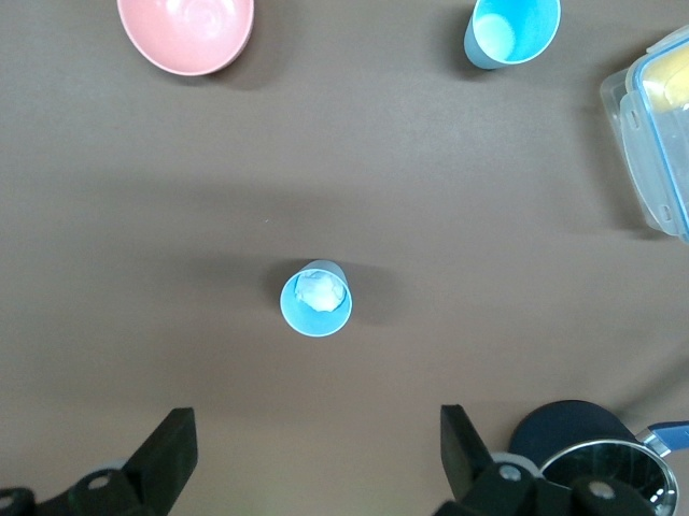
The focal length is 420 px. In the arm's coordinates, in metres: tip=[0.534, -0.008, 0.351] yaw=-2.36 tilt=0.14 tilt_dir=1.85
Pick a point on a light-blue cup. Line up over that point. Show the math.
Light-blue cup: at (508, 31)
Spot straight below the gripper: (355, 239)
Gap right in the image ≈ 0.164 m
Gap up in the image ≈ 0.228 m
Image right, in the arm's axes = (cos(yaw), sin(yaw)) = (cos(-2.36), sin(-2.36)) = (-0.710, -0.704)
Image up, in the arm's axes = (-sin(yaw), cos(yaw)) = (0.704, -0.710)
Move = gap right * image right + gap up * image up = 0.164 * (-0.710, -0.704) + 0.228 * (0.704, -0.710) = (0.044, -0.277) m
New position = tip + move = (0.534, -0.008) + (0.044, -0.277) = (0.578, -0.285) m
Distance to move = sqrt(0.044^2 + (-0.277)^2) = 0.280 m
Lined up to begin with (within 0.02 m)? 0.280 >= 0.02, so no
